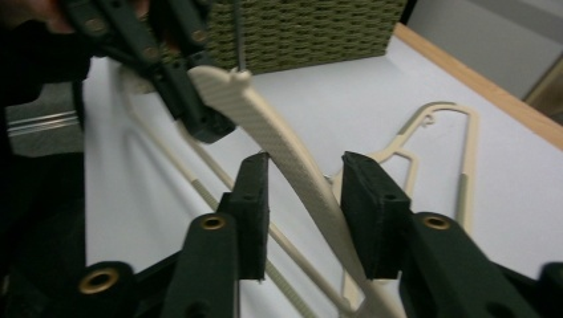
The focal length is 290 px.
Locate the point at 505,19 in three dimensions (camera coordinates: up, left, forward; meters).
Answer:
(0.594, -0.952, 1.216)

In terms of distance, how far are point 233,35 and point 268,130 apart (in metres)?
0.290

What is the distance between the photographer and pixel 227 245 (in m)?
0.062

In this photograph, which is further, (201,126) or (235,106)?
(201,126)

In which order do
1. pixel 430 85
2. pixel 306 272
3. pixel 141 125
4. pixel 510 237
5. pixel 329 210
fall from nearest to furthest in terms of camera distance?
pixel 329 210, pixel 306 272, pixel 510 237, pixel 141 125, pixel 430 85

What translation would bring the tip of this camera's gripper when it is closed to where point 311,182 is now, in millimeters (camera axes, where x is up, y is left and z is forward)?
(-1, -1, -20)

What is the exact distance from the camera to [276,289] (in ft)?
0.681

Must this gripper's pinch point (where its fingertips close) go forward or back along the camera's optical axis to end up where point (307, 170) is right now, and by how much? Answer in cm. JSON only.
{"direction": "back", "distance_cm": 2.1}

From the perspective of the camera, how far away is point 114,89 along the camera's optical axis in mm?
350

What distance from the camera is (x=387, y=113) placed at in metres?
0.362

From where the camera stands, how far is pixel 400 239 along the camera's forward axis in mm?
76

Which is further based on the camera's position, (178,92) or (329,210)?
(178,92)

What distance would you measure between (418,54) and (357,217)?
48.0 cm

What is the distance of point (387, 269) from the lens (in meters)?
0.079

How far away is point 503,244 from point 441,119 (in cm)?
16.9

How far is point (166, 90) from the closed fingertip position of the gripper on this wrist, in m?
0.076

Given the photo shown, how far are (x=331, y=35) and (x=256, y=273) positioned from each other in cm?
38.3

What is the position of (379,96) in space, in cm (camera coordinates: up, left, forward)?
(8.4, -13.2, 38.6)

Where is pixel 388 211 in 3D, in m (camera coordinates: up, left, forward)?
(-0.013, -0.027, 0.073)

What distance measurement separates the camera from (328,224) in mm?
97

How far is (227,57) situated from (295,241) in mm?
243

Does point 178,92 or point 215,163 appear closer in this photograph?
point 178,92

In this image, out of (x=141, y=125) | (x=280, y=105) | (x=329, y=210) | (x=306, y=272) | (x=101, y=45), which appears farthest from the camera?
(x=280, y=105)

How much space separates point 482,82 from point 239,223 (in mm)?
547

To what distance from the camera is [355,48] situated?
428mm

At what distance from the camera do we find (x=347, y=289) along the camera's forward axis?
0.209 meters

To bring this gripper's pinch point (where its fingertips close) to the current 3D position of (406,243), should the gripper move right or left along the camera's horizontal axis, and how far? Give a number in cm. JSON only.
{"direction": "right", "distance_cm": 2.3}
